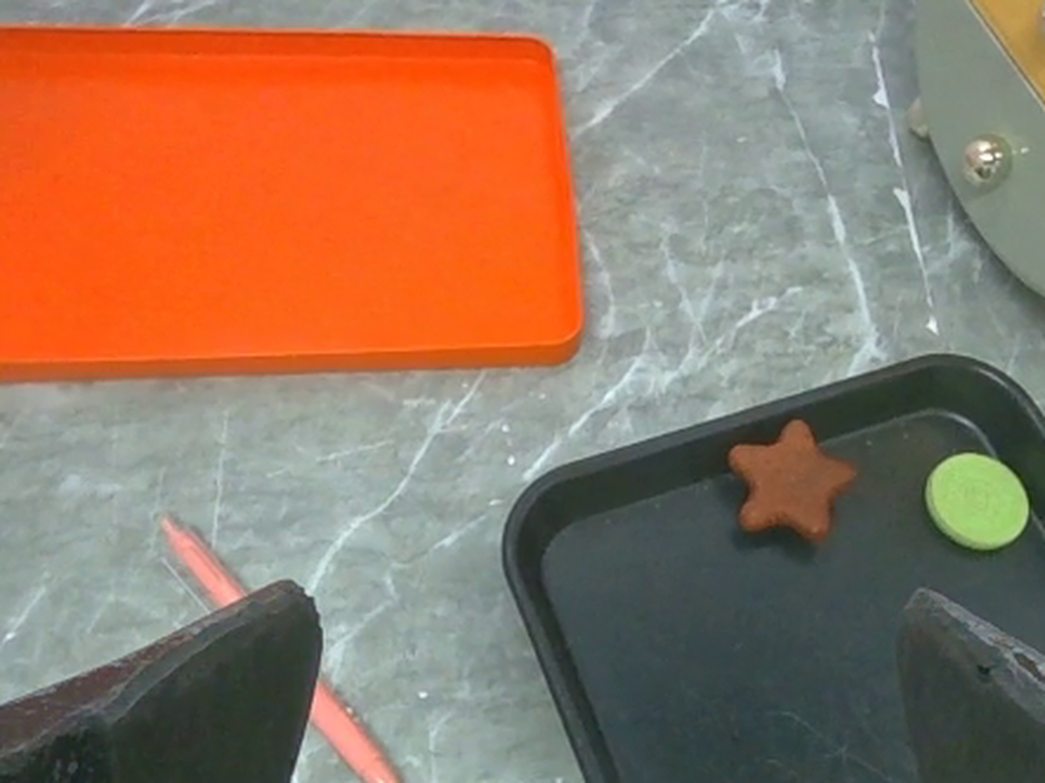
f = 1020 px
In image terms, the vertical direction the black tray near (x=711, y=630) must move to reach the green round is up.
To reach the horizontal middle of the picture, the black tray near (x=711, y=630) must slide left.
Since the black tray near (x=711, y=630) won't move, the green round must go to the left in the image to meet it.
